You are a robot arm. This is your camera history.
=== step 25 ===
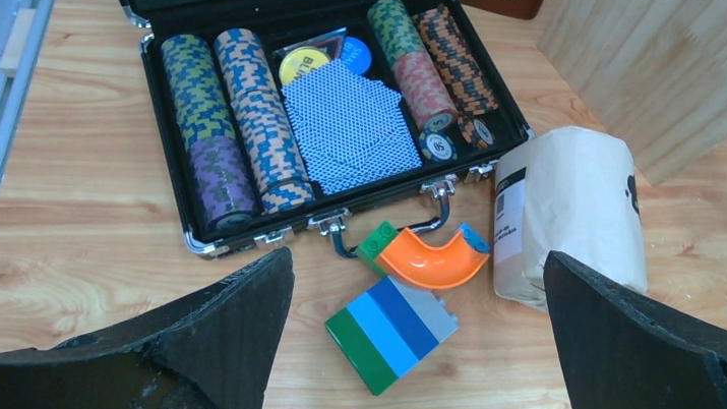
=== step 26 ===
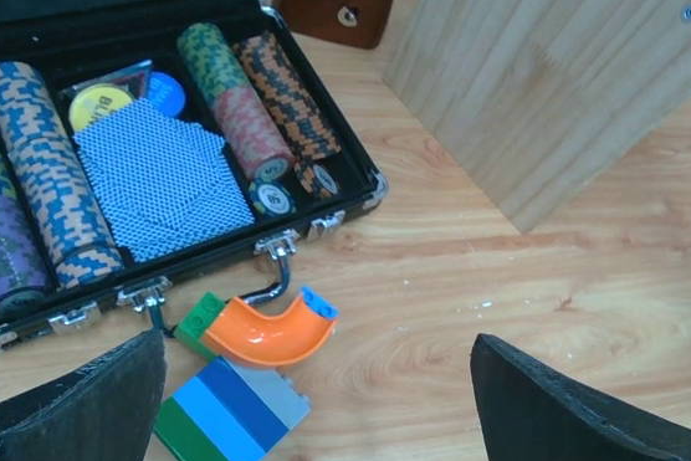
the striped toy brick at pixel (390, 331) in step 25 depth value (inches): 12.6
